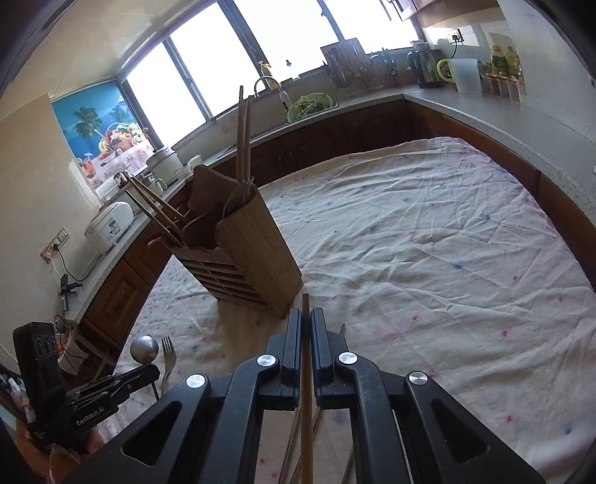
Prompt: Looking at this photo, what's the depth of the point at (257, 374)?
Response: approx. 7.0 centimetres

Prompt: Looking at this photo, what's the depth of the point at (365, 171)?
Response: approx. 43.6 centimetres

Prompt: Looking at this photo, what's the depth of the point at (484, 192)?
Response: approx. 26.0 centimetres

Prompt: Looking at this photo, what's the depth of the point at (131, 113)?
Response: approx. 147.8 centimetres

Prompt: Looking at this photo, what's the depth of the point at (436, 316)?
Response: approx. 18.8 centimetres

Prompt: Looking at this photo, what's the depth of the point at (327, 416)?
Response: approx. 16.3 centimetres

